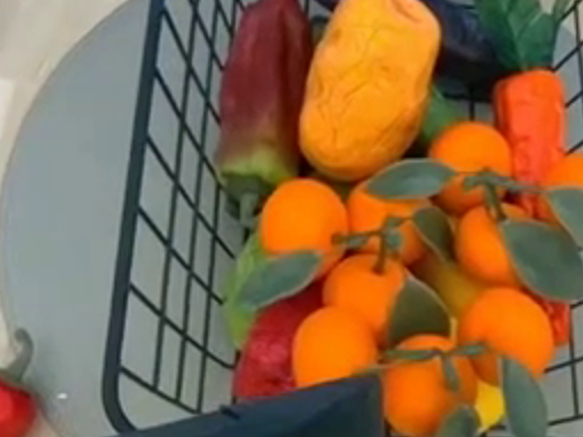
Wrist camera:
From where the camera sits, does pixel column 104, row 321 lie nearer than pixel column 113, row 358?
no
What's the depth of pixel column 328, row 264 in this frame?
From the viewpoint of this photo, pixel column 328, row 264 is 32.4 cm away.
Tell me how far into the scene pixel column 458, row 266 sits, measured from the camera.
Pixel column 458, row 266 appears at a camera distance of 33.3 cm.
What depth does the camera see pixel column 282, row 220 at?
Judging by eye, pixel column 282, row 220 is 32.5 cm from the camera.
